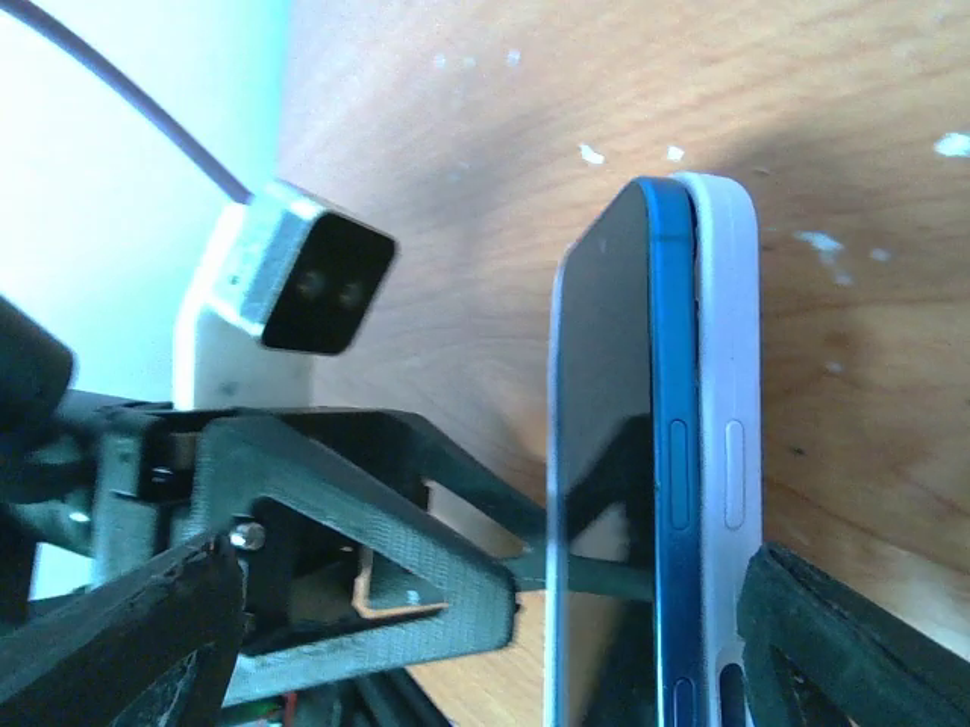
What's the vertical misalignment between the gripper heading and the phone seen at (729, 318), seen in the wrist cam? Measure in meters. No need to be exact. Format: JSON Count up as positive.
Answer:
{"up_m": 0.03}
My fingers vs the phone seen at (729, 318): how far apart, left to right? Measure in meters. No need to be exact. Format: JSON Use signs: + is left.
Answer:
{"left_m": -0.04}
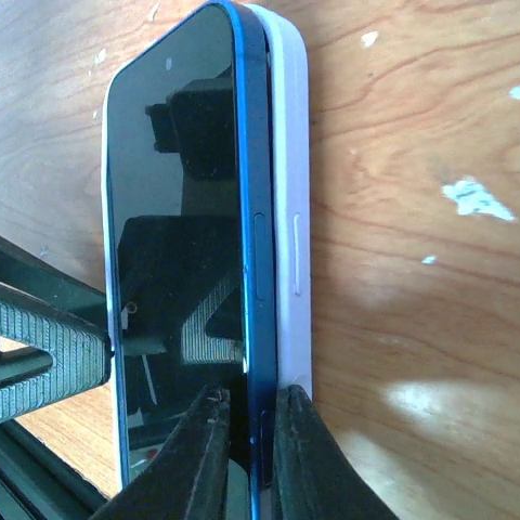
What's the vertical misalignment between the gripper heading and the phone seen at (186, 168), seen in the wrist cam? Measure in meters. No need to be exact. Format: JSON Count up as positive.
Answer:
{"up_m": 0.04}
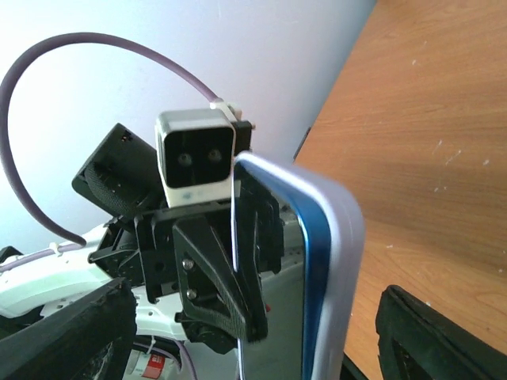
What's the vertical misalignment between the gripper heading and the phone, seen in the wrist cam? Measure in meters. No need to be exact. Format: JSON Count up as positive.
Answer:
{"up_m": 0.03}
